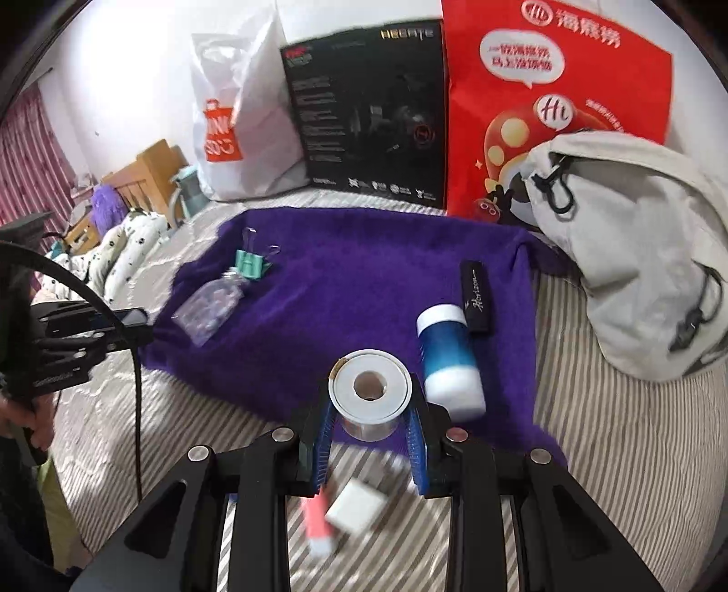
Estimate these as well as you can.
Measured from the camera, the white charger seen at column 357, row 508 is 12.8 cm away.
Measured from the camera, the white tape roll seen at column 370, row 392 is 10.3 cm away.
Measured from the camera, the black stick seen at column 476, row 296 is 21.9 cm away.
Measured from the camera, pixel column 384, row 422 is 9.3 cm away.
